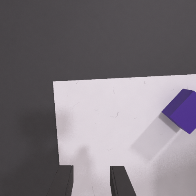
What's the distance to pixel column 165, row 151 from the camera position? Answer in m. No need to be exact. Approximately 0.27 metres
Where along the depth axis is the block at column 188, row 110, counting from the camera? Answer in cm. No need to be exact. Approximately 23 centimetres
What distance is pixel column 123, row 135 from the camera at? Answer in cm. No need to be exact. Approximately 26 centimetres
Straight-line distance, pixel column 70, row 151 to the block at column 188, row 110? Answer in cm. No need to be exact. Approximately 16 centimetres
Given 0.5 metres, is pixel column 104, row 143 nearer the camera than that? Yes
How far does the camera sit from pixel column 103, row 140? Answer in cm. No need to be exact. Approximately 26 centimetres
